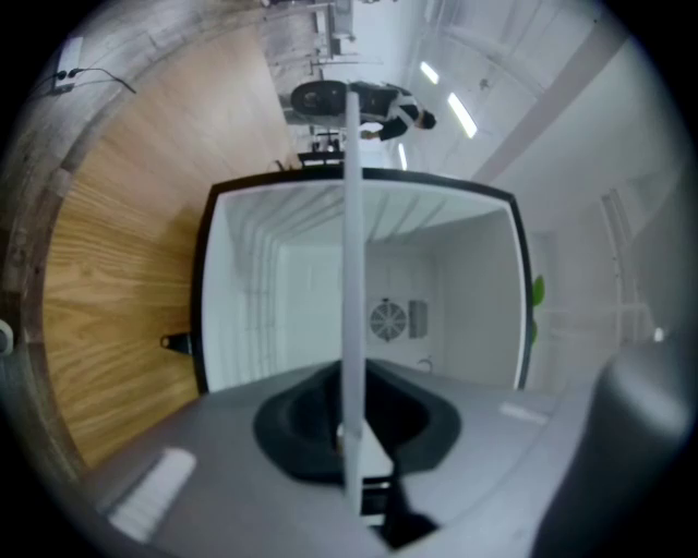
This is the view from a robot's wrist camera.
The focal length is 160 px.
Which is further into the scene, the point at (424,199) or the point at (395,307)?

The point at (395,307) is further away.

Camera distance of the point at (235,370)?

Approximately 190 mm.

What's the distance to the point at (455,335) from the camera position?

The camera is 297 mm from the point at (455,335).

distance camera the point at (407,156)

Looks like 3821 mm.

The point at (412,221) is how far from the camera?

Approximately 254 mm.

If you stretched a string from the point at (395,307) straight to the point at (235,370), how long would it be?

Around 321 mm, point to point.

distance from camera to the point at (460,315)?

283 mm or so.

